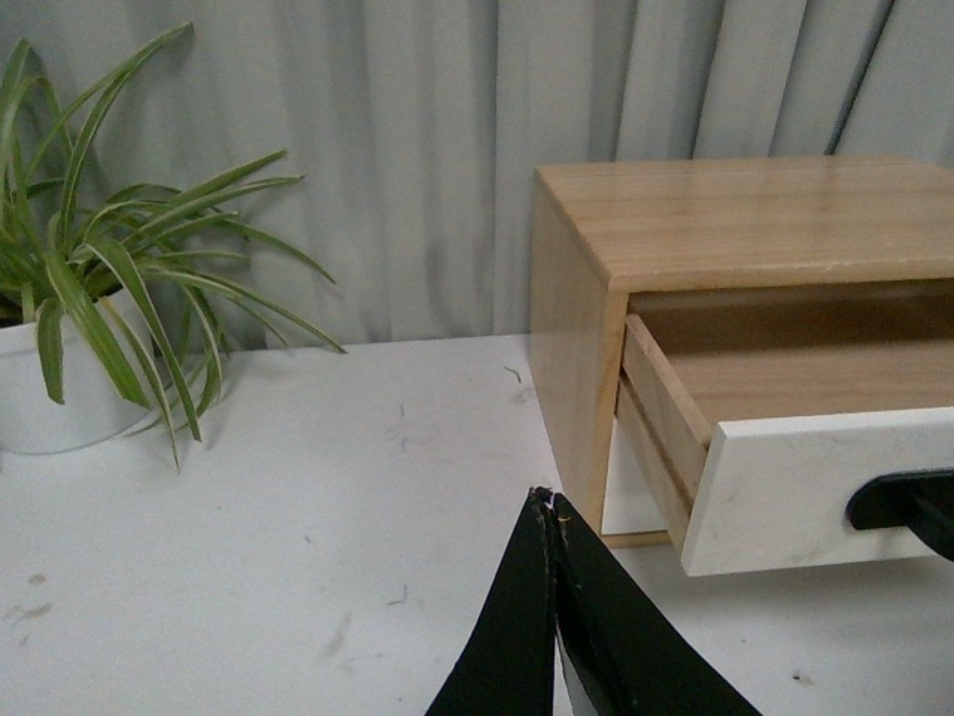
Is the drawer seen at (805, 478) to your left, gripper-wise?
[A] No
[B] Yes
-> [A]
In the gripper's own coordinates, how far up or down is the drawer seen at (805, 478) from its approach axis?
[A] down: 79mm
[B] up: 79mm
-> [A]
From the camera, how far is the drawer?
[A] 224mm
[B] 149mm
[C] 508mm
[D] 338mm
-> [A]
